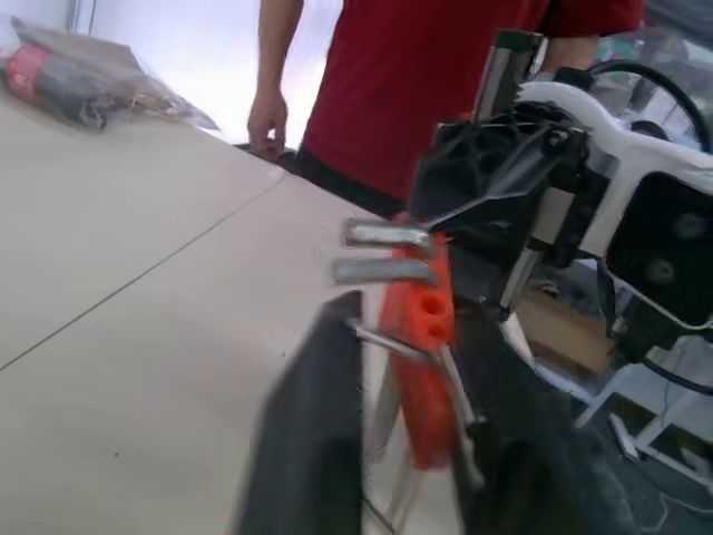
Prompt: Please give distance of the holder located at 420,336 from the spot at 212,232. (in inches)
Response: around 15.6 in

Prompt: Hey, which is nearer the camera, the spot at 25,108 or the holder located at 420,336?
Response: the holder located at 420,336

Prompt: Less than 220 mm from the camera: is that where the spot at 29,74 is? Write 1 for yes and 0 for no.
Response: 0

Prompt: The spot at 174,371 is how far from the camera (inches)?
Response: around 10.6 in

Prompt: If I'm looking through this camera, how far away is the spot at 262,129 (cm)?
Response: around 76.1 cm

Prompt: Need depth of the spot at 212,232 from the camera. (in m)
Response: around 0.437 m

